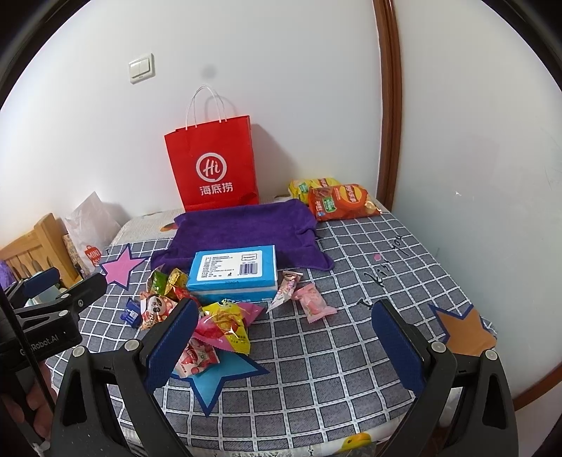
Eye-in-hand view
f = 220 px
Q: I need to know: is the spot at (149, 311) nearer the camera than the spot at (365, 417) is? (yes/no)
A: no
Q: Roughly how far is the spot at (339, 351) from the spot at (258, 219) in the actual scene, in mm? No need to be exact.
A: 393
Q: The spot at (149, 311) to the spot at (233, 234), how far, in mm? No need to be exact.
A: 295
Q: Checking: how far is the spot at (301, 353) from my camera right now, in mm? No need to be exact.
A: 283
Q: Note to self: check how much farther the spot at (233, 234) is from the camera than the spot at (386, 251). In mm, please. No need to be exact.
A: 80
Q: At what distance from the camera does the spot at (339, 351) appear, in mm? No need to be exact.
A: 279
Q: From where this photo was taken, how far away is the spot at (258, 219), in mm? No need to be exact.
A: 572
